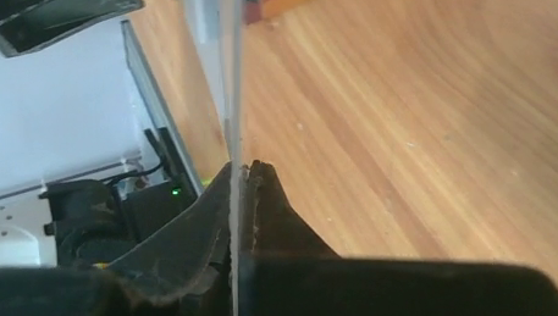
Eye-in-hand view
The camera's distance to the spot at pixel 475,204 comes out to 16 cm.
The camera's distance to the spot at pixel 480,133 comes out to 15 cm.
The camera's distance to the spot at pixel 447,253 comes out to 18 cm.
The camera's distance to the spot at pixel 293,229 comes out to 9 cm.
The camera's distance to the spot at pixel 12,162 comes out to 84 cm.
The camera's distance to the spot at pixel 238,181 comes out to 13 cm.
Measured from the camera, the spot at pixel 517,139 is 14 cm away.
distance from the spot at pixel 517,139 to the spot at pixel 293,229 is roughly 7 cm
